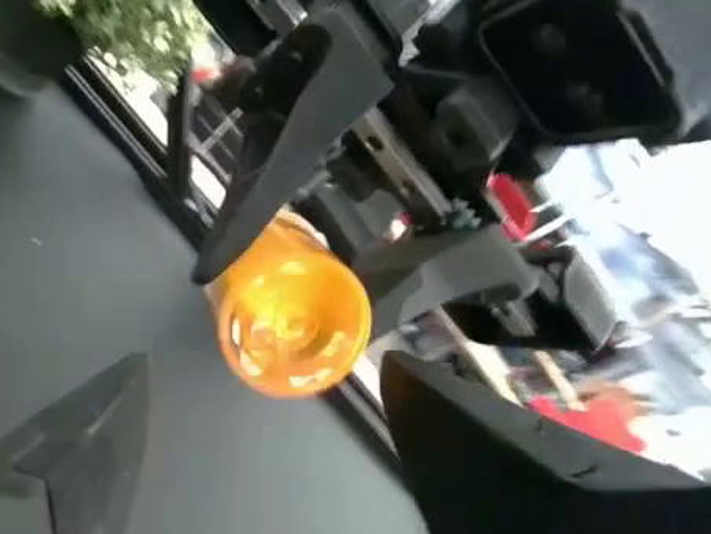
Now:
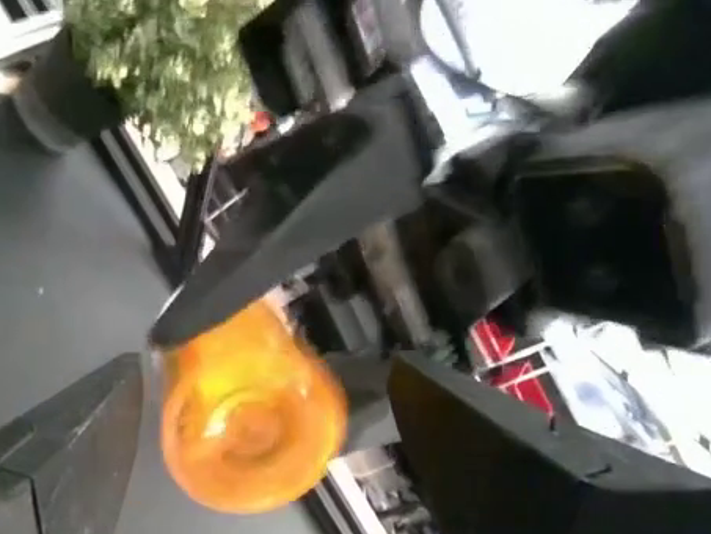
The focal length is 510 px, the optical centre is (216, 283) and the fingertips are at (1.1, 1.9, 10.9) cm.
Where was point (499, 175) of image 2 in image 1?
[465, 32]
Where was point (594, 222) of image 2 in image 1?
[561, 42]
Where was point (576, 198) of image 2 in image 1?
[540, 26]
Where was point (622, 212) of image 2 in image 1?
[582, 23]
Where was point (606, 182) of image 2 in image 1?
[559, 1]
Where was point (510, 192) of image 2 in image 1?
[479, 44]
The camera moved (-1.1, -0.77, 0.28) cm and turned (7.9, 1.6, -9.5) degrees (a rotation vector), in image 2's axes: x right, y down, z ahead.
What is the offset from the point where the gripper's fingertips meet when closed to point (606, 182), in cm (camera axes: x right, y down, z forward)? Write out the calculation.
Same point in image 1: (559, 1)
Lens distortion: small
Without the rotation = (559, 1) rotated by (-7.9, -1.6, 9.5) degrees = (554, 144)
Disparity in x = 554 - 606 = -52 px
Pixels from centre = 554 - 216 = 338 px
Depth = (focal length · move right - pixels from centre · move ahead) / disparity = (510 · (-1.1) - 338 · 0.28) / (-52) = (-561 - 94.64) / (-52) = -655.64 / (-52) = 12.6 cm
Right of the camera ≈ 9.8 cm
Down from the camera ≈ -2.5 cm
From the fingertips = (right, down, depth) - fingertips = (9.8, -2.5, 12.6) - (1.1, 1.9, 10.9) = (8.7, -4.4, 1.7) cm
Between the fingers? no
